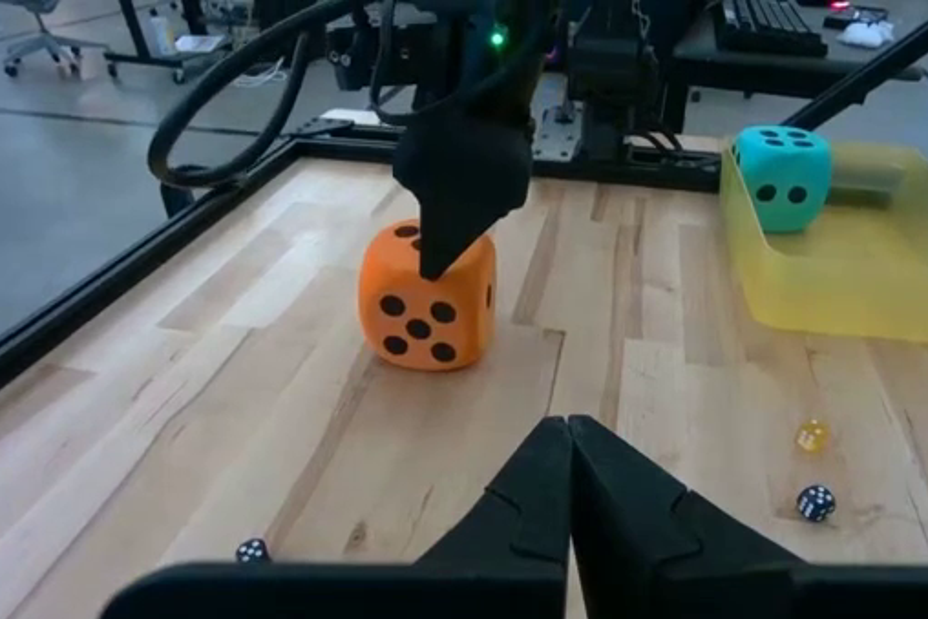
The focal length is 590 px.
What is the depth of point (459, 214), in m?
0.316
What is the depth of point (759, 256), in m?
0.439
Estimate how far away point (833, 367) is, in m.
0.419
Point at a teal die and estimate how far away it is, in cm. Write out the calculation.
Location: (784, 154)
Edge pixels: (783, 126), (783, 230)
Apparent size = 230 − 126 = 104 px
Real size ≈ 9.7 cm
Depth = focal length × real size ÷ apparent size = 590 × 9.7 ÷ 104 = 55.0 cm
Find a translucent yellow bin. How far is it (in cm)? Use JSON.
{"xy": [905, 271], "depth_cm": 40.4}
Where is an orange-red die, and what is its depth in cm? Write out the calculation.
Location: (426, 318)
Edge pixels: (358, 292), (491, 298)
Apparent size = √((491 − 358)² + (298 − 292)²) = 133 px
Real size ≈ 8.5 cm
Depth = focal length × real size ÷ apparent size = 590 × 8.5 ÷ 133 = 37.7 cm
